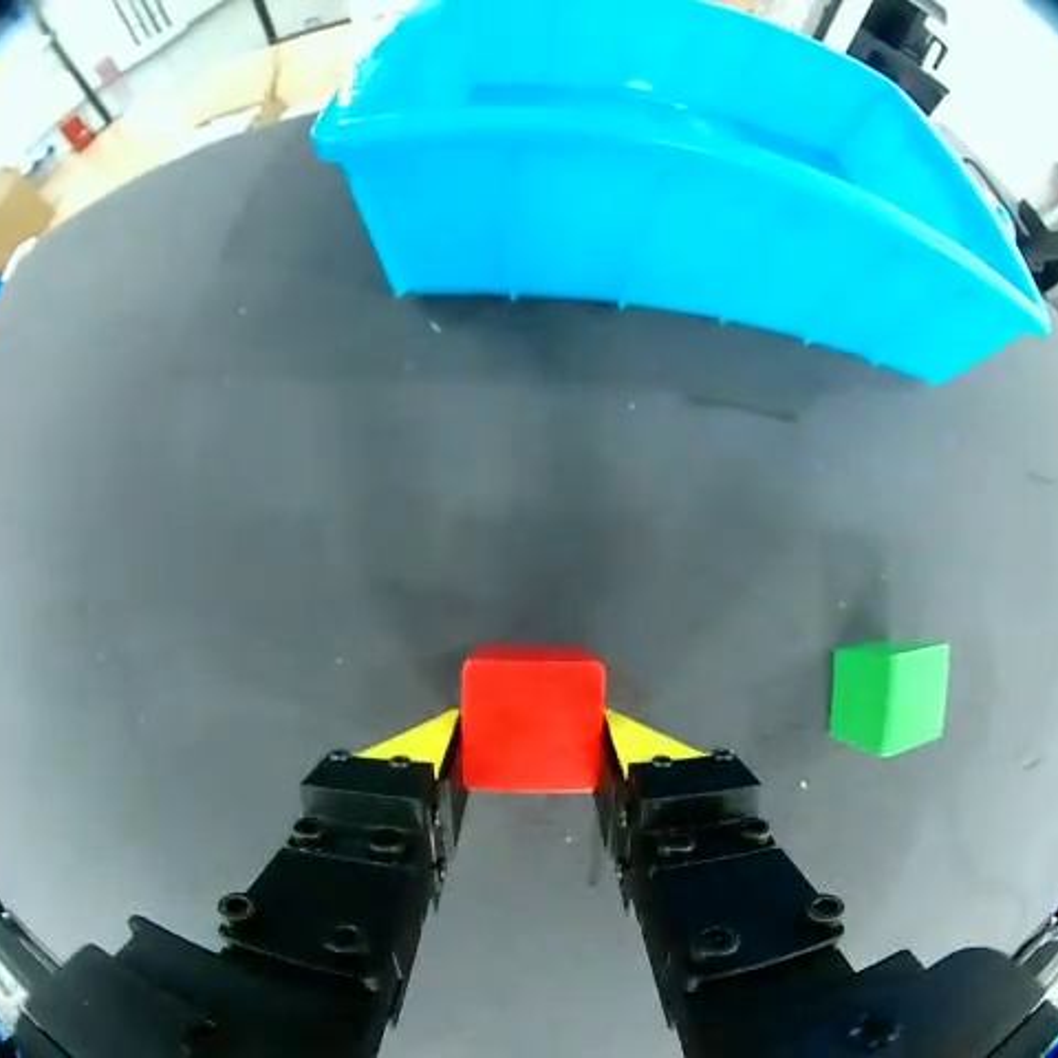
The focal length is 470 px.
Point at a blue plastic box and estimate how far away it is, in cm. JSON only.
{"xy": [679, 155], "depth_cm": 6.8}
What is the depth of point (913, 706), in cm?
9.3
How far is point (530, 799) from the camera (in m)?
0.114
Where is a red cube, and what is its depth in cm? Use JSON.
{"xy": [534, 699], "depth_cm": 9.0}
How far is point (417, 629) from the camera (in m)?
0.119
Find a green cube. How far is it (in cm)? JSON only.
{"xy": [891, 684], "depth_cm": 9.4}
